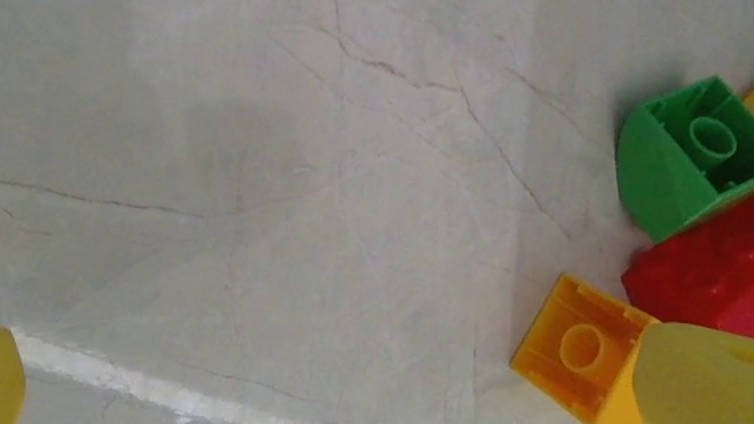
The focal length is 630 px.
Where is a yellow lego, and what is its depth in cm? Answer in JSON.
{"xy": [578, 351], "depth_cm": 16.7}
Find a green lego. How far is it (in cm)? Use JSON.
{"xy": [695, 151], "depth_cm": 16.7}
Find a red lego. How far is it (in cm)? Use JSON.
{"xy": [735, 272], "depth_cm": 17.1}
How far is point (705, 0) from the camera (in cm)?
18.8
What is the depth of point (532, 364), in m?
0.17
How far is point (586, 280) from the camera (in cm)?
18.6
